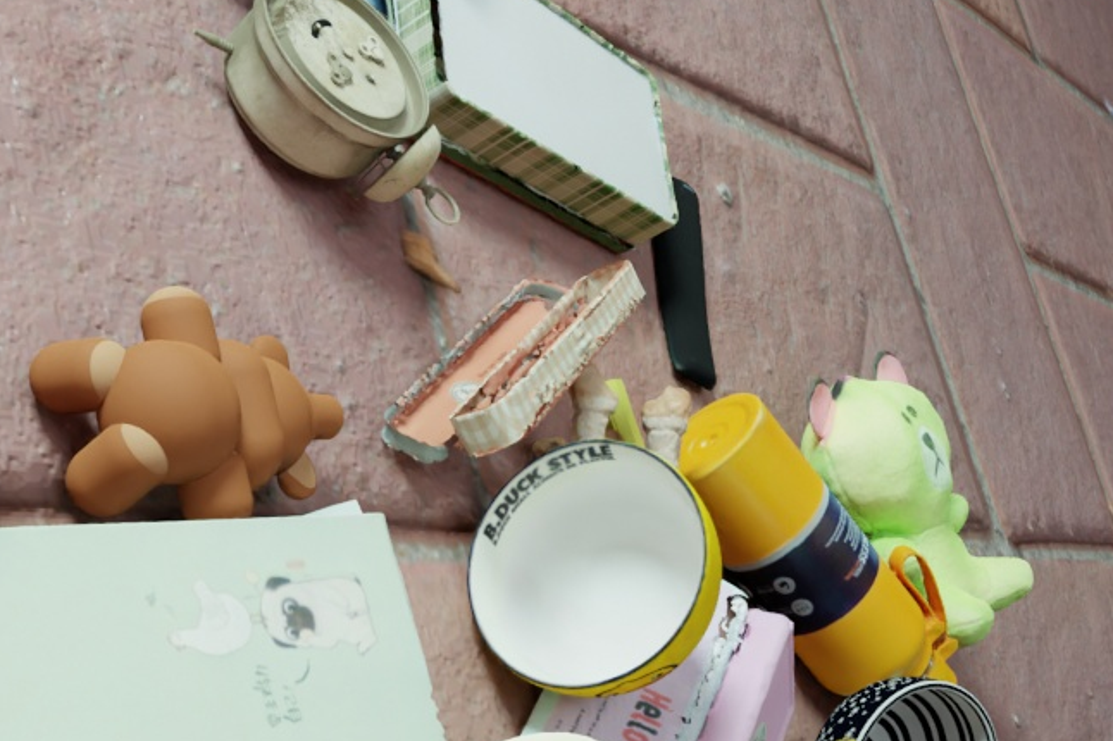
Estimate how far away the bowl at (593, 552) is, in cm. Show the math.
Opposite edges: (593, 440), (593, 697)
True size across the view ≈ 11.9 cm
Size in the image = 697 - 440 = 257 px
Focal length ≈ 1580 px
Depth = focal length * true size / size in the image = 1580 * 11.9 / 257 = 73.2 cm
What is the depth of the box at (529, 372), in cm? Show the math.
Opposite edges: (415, 460), (627, 261)
True size across the view ≈ 14.3 cm
Size in the image = sqrt((627 - 415)^2 + (460 - 261)^2) = 291 px
Depth = focal length * true size / size in the image = 1580 * 14.3 / 291 = 77.6 cm
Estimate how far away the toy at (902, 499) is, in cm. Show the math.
Opposite edges: (816, 384), (994, 623)
True size across the view ≈ 19.5 cm
Size in the image = sqrt((994 - 816)^2 + (623 - 384)^2) = 298 px
Depth = focal length * true size / size in the image = 1580 * 19.5 / 298 = 103.4 cm
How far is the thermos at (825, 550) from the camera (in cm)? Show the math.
Opposite edges: (709, 404), (953, 682)
True size across the view ≈ 21.8 cm
Size in the image = sqrt((953 - 709)^2 + (682 - 404)^2) = 370 px
Depth = focal length * true size / size in the image = 1580 * 21.8 / 370 = 93.1 cm
